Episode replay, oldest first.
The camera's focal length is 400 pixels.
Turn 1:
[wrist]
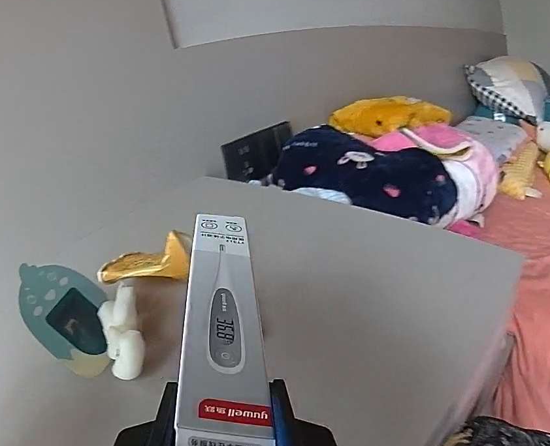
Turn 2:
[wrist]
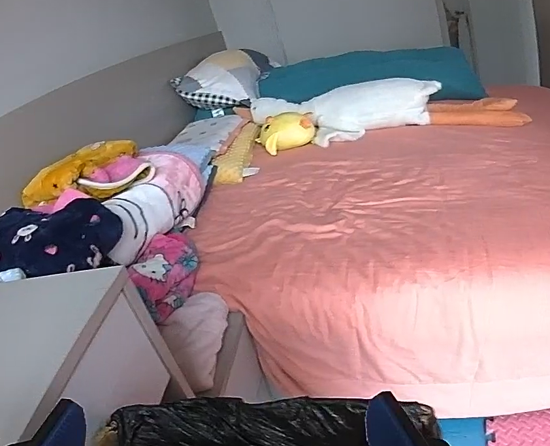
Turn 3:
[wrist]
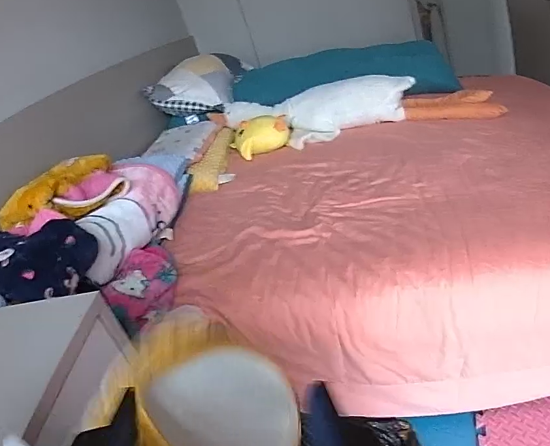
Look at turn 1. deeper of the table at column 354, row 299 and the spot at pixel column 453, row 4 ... the spot at pixel column 453, row 4
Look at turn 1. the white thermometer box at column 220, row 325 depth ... 12.7 centimeters
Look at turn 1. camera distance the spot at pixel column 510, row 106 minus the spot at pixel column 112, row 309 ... 117.2 centimeters
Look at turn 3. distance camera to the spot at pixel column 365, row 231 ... 88.5 centimeters
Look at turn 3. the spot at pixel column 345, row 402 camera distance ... 84.6 centimeters
